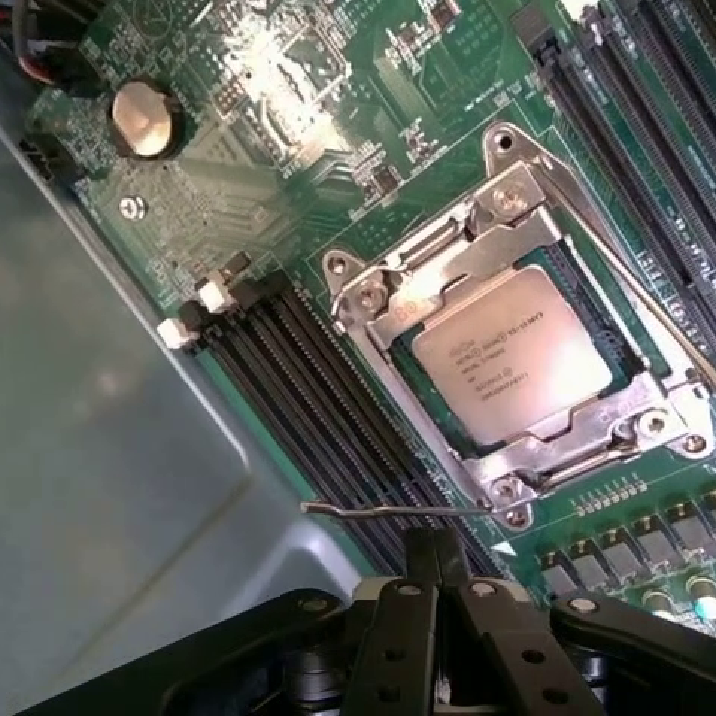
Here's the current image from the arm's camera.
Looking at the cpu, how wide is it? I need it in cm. I'd put it at 4.3 cm.
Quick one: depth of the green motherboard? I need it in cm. I'd estimate 16.0 cm.
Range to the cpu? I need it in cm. Approximately 15.7 cm.
